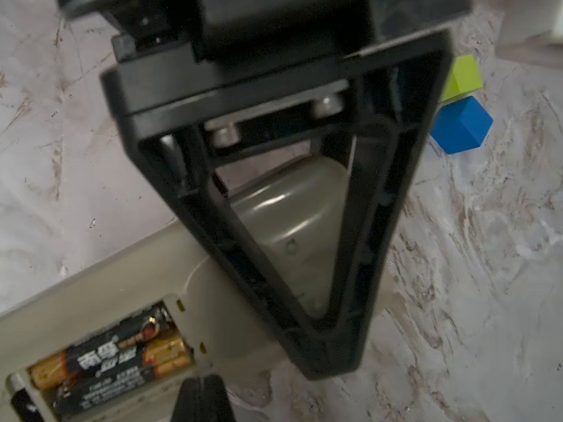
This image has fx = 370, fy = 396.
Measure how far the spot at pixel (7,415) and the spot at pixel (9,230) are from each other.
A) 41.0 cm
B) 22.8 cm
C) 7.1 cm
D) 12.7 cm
D) 12.7 cm
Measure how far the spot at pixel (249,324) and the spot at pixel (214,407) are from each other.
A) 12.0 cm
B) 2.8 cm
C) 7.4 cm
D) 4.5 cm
B) 2.8 cm
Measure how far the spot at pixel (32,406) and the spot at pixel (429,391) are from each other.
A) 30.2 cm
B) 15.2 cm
A) 30.2 cm
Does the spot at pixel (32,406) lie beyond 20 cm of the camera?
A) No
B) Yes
A) No
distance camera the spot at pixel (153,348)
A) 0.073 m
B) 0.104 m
B) 0.104 m
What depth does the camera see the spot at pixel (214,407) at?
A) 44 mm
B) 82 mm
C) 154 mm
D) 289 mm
B) 82 mm
